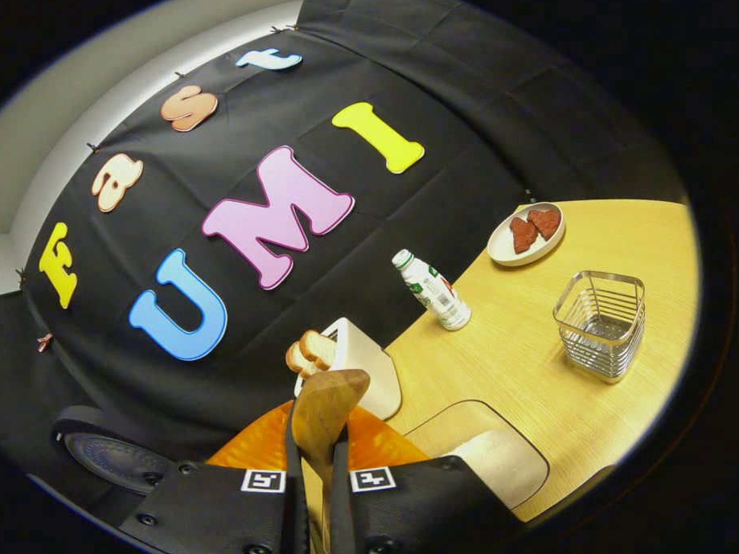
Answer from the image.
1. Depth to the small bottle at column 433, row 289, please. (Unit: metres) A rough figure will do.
0.46
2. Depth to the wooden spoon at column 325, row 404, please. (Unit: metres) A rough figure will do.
0.09
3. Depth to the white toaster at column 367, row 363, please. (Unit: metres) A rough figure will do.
0.43
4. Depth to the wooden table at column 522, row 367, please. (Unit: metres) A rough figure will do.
0.30
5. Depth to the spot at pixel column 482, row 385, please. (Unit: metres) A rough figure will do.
0.33
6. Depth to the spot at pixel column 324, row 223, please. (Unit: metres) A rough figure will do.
0.65
